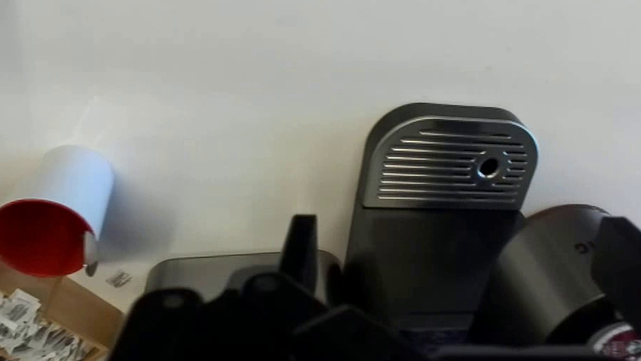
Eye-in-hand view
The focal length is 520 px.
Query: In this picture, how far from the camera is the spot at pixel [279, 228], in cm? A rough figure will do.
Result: 65
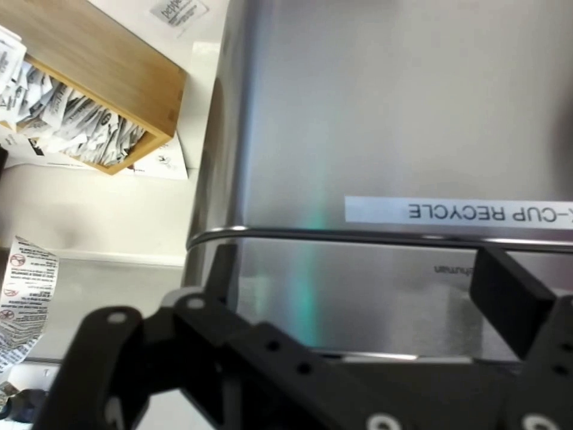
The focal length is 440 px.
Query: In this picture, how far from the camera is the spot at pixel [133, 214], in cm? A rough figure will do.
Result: 44
